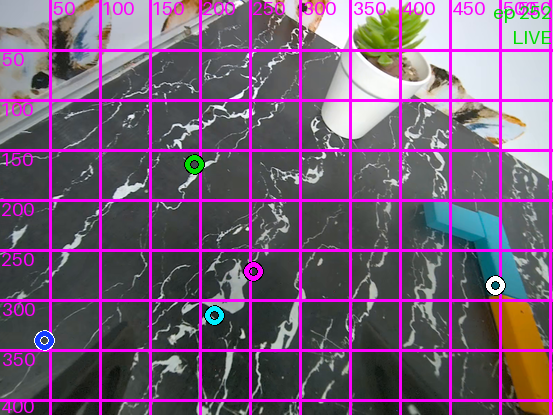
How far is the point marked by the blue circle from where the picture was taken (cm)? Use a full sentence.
The estimated depth of the point marked by the blue circle from the camera is 13.7 centimetres.

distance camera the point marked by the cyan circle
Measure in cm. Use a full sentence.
The distance from the camera to the point marked by the cyan circle is 17.7 centimetres.

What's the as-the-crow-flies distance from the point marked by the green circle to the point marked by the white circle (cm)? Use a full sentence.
The real-world distance between the point marked by the green circle and the point marked by the white circle is approximately 32.3 centimetres.

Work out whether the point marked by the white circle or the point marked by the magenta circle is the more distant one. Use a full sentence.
Ranking the point marked by the white circle and the point marked by the magenta circle by depth, the farther comes out as the point marked by the white circle.

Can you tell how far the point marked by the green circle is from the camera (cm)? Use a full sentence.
The depth of the point marked by the green circle is 22.8 centimetres.

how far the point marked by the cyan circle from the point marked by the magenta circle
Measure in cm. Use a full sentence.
The vector from the point marked by the cyan circle to the point marked by the magenta circle has a length of 4.5 centimetres.

